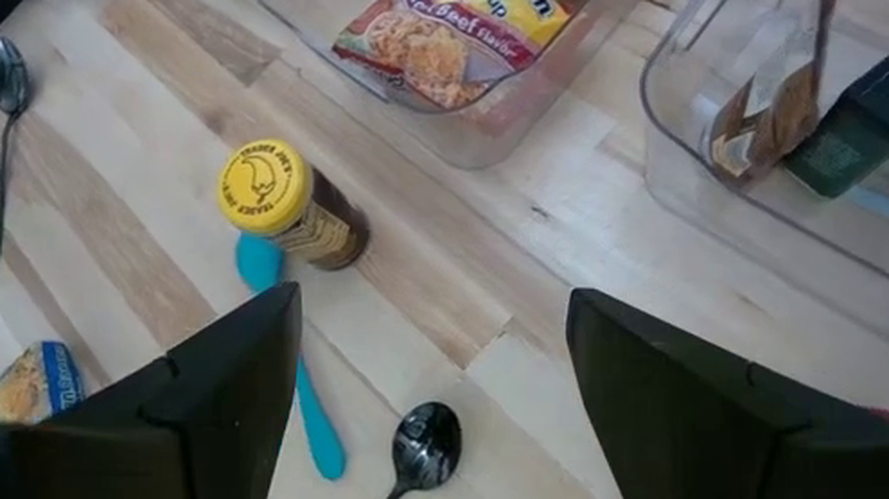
With the gripper as reference, the seasoning jar @ (284, 205) sits to the left.
The left-right offset of the blue spoon @ (264, 262) with respect to the end effector is 9 cm to the left.
Counting only the direction the gripper points, the blue spoon @ (264, 262) is ahead of the jaw tips by 25 cm.
